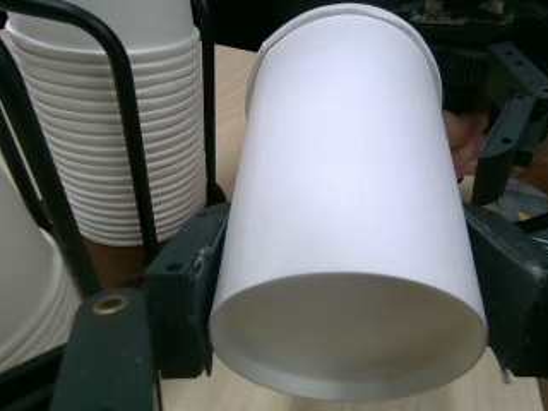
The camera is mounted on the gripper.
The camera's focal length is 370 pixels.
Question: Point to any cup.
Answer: (346, 187)

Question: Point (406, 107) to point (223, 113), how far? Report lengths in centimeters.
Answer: approximately 29.7 centimetres

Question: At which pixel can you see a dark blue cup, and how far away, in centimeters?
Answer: I don't see a dark blue cup.

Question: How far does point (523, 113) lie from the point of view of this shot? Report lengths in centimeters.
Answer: approximately 11.8 centimetres

